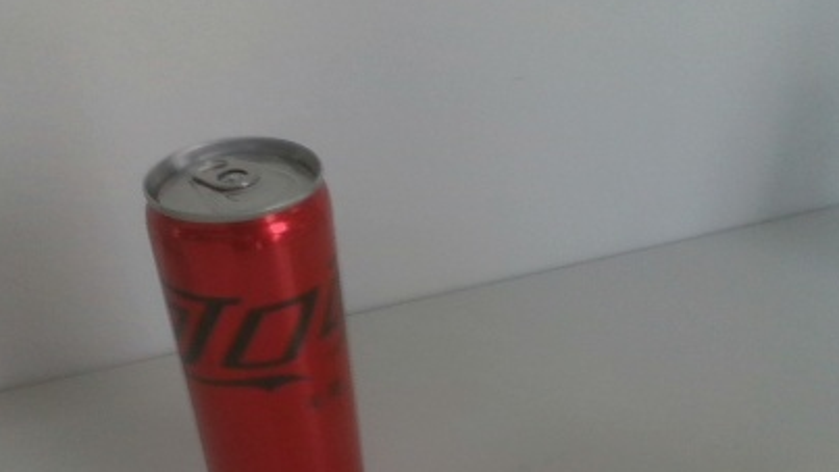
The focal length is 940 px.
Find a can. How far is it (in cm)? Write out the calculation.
Location: (255, 352)
Edge pixels: (181, 363), (347, 342)
Apparent size = √((347 − 181)² + (363 − 342)²) = 167 px
Physical size ≈ 5.2 cm
Depth = focal length × physical size ÷ apparent size = 940 × 5.2 ÷ 167 = 29.3 cm
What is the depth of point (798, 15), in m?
0.496
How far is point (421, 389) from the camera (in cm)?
43.7
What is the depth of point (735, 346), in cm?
45.6
